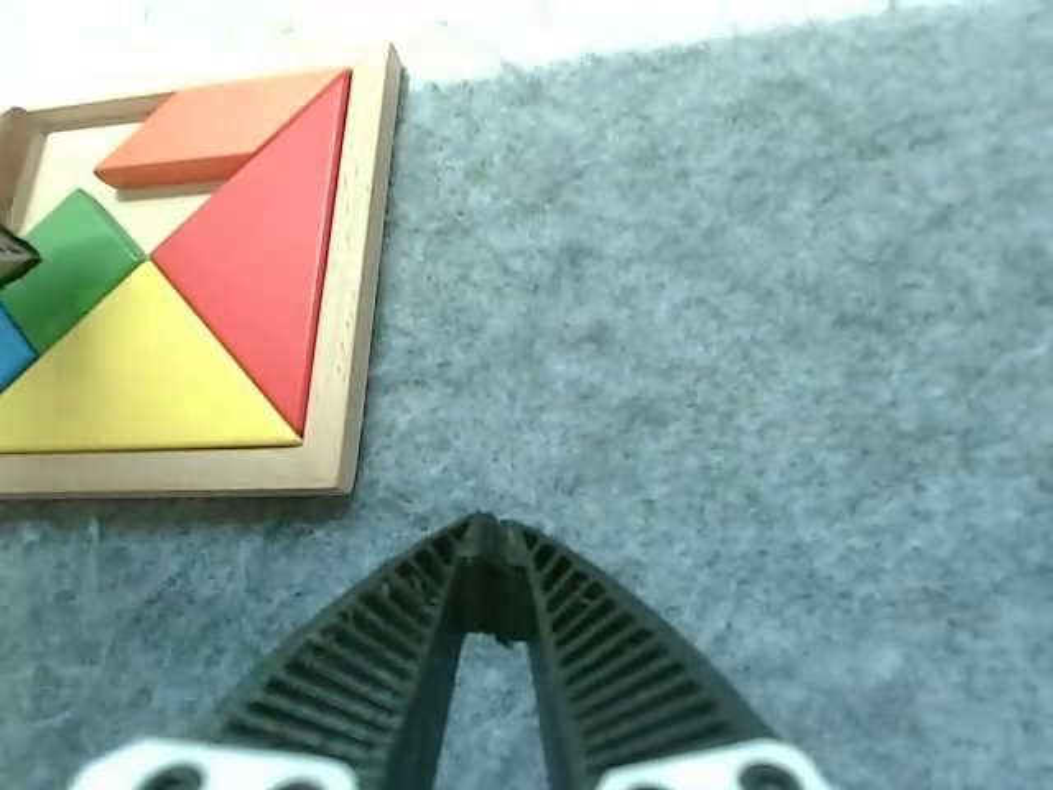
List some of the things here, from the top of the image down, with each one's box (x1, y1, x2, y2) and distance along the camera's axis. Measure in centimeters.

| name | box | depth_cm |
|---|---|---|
| wooden puzzle tray | [0, 44, 401, 499] | 17.7 |
| orange block | [94, 69, 349, 189] | 19.4 |
| red triangle block | [153, 76, 350, 434] | 17.9 |
| green block | [0, 189, 146, 354] | 18.9 |
| yellow triangle block | [0, 262, 301, 453] | 17.5 |
| blue block | [0, 308, 38, 392] | 18.4 |

